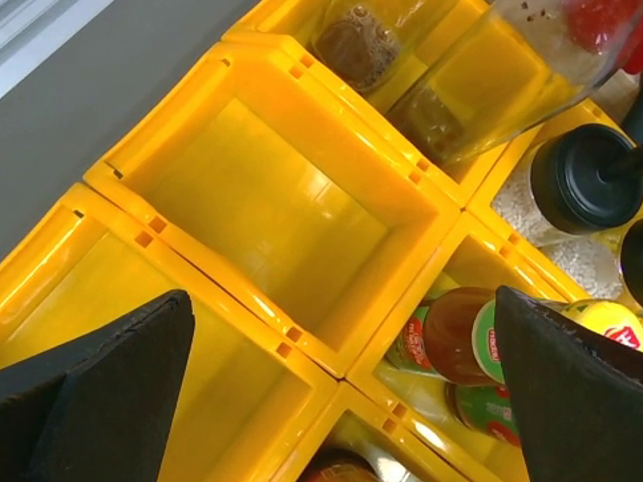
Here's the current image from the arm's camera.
| estimated depth of the spot at (206, 199) | 34.2 cm |
| the spot at (146, 348)-to-spot at (116, 53) depth gap | 22.8 cm |
| measured depth of the spot at (15, 307) | 28.3 cm |
| the spot at (223, 292) range from camera | 26.3 cm |
| 3D distance between the spot at (223, 292) and the spot at (116, 53) | 19.3 cm |
| d(the spot at (149, 454), the spot at (146, 348)) | 2.5 cm |
| the spot at (149, 454) range from camera | 11.9 cm |
